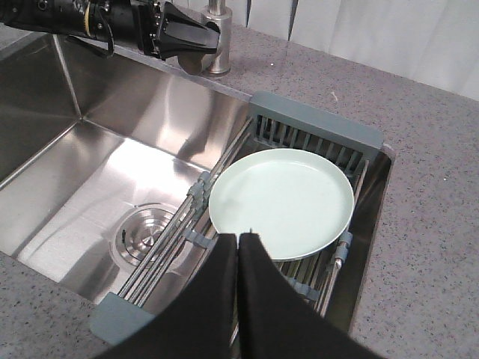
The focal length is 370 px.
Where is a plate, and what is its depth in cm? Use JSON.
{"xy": [285, 194], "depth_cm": 49.4}
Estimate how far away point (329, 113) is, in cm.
52.7
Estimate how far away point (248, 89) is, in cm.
55.4
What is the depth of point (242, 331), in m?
0.089
